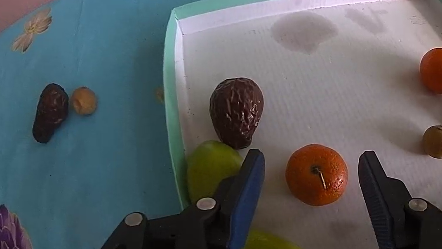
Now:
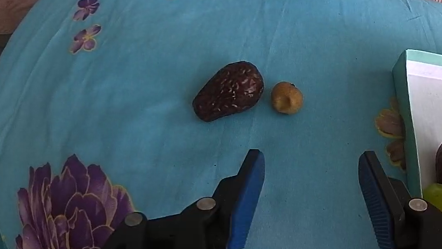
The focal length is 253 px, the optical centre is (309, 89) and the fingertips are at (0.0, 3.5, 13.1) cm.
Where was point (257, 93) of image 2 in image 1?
[59, 106]
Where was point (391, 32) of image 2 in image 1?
out of view
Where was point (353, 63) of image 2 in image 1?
[142, 44]
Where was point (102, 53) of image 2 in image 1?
out of view
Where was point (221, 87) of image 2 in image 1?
[38, 111]
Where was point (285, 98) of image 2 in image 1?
[77, 101]
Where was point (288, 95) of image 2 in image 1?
[78, 98]
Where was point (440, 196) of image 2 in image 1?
[194, 156]
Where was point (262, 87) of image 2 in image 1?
[66, 99]
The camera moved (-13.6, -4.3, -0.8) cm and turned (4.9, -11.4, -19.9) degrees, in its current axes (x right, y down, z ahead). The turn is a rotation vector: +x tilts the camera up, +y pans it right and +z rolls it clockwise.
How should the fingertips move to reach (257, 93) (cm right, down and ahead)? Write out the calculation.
Same point in image 1: (59, 106)
Lens distortion: too large to triangulate
Estimated depth ≈ 18.1 cm
Right of the camera = (x - centre x) × depth / focal length = (257 - 309) × 18.1 / 253 = -3.7 cm
Down from the camera = (y - centre y) × depth / focal length = (93 - 89) × 18.1 / 253 = 0.3 cm
From the fingertips = (right, down, depth) - fingertips = (-3.7, 0.3, 18.1) - (0.0, 3.5, 13.1) = (-3.7, -3.2, 5.0) cm
Would closing now pinch that exact spot? no
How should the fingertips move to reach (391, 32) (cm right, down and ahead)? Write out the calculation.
Same point in image 1: out of view, so can't triangulate
Estimated depth ≈ 26.8 cm
Right of the camera ≈ 9.3 cm
Down from the camera ≈ -6.4 cm
From the fingertips = (right, down, depth) - fingertips = (9.3, -6.4, 26.8) - (0.0, 3.5, 13.1) = (9.3, -9.9, 13.7) cm
Would closing now pinch that exact spot? no
